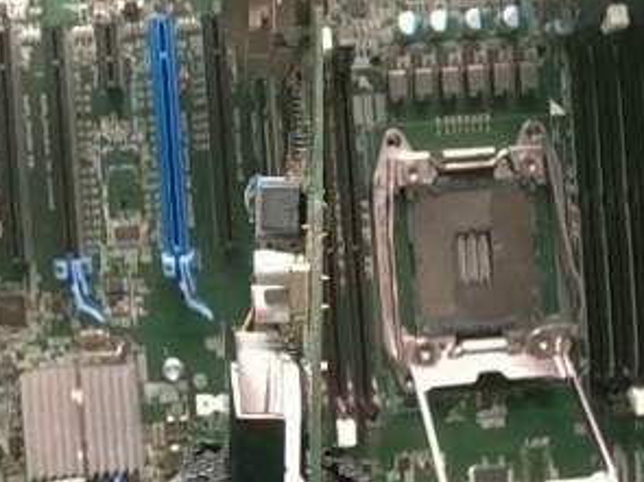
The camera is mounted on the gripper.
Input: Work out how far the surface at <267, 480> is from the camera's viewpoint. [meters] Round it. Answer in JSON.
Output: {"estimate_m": 0.13}
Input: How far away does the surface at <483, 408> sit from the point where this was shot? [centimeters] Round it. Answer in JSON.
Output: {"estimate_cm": 35}
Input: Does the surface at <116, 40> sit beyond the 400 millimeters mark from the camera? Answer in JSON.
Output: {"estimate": false}
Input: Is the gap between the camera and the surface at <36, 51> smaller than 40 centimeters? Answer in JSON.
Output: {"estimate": true}
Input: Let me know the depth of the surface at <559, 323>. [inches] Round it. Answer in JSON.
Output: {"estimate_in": 14}
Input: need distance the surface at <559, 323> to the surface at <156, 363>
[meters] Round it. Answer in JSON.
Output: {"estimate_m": 0.16}
